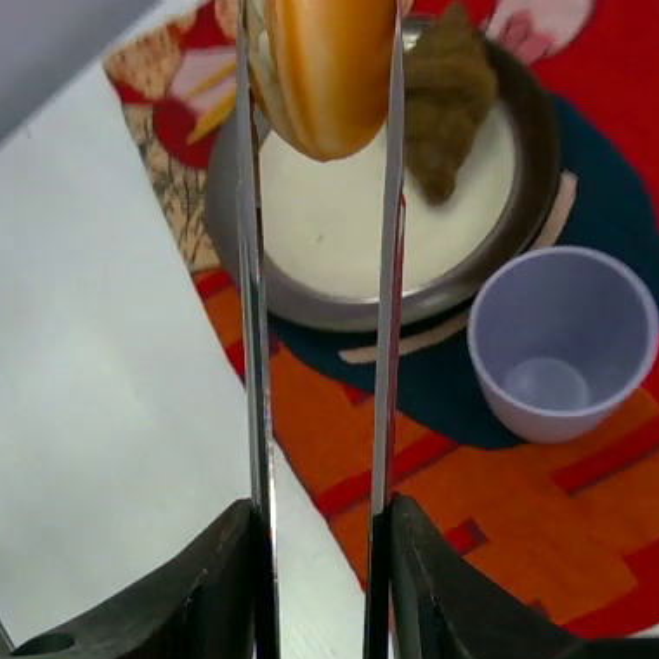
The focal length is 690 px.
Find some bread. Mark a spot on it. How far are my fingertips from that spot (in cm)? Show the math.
Where the fingertips would meet: pixel (326, 510), depth ≈ 14.9 cm
Bread: pixel (321, 52), depth ≈ 15.1 cm
Ahead = object depth − fingertip depth = 15.1 − 14.9 = 0.2 cm
Right of the fingertips ≈ -0.1 cm
Down from the fingertips ≈ -10.1 cm
Straight-line distance = √(ahead² + right² + down²) = √(0.2² + (-0.1)² + (-10.1)²) = 10.1 cm
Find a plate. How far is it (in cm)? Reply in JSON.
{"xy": [526, 113], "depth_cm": 41.0}
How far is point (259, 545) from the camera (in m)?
0.122
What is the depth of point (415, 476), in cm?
38.8
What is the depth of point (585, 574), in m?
0.351
